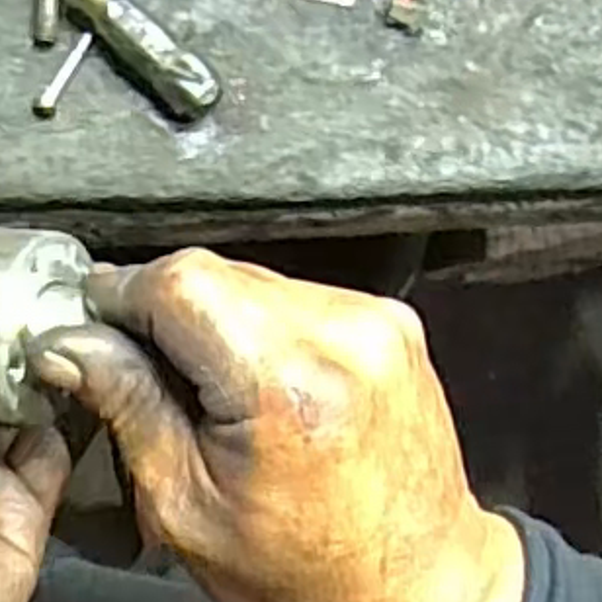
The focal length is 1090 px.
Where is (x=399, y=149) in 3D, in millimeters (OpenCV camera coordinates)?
(45, -69, 496)

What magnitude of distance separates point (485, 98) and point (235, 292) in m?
0.267

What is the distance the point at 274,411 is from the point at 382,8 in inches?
11.32

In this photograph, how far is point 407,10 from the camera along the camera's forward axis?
1.607 ft

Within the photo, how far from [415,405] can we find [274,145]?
22.6cm

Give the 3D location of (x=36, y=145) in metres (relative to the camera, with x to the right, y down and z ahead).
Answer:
(-0.119, -0.069, 0.478)

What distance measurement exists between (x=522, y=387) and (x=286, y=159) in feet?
2.851

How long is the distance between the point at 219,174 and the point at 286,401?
24.2 cm

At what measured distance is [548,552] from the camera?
31.5cm

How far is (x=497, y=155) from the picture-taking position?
49.8 centimetres

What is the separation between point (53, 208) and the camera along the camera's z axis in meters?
0.490

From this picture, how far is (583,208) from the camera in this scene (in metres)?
0.543

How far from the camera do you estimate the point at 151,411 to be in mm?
288

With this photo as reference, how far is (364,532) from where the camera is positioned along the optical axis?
275mm

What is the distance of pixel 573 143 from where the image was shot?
50.1 cm

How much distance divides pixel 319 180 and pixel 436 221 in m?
0.072

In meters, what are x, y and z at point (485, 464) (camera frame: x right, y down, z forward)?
(0.210, 0.183, 1.307)

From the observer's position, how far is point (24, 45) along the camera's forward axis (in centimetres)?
48.0
